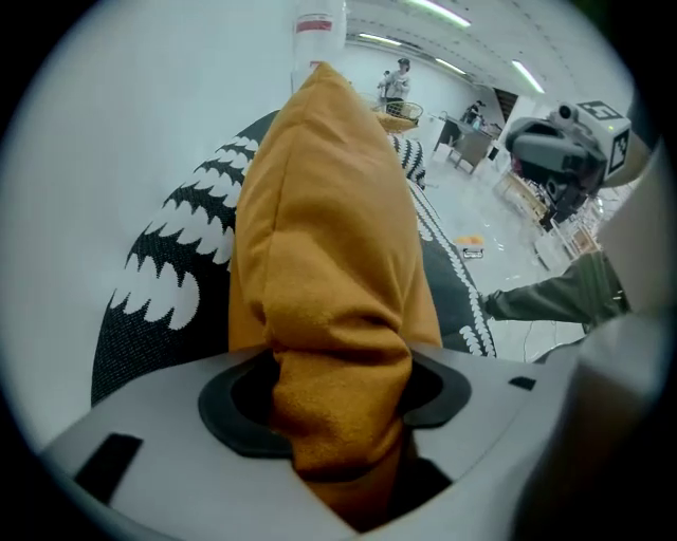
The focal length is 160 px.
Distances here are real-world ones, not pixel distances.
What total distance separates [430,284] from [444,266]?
0.330ft

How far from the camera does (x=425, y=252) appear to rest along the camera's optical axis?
1.508 ft

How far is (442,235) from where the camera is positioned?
1.713ft

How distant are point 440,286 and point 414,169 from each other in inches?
24.39

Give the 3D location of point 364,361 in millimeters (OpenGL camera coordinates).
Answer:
(15, -52, -78)

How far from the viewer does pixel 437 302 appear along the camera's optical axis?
375 mm

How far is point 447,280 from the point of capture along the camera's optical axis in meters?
0.41

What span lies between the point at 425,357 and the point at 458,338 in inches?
15.33

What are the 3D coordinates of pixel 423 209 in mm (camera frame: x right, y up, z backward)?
(361, 233, -588)

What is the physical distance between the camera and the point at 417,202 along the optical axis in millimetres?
610

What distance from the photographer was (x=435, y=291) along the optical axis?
392 millimetres

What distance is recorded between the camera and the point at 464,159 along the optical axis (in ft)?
6.28

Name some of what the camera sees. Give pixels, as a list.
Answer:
- orange fabric (340, 316)

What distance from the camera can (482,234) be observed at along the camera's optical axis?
115.4 cm
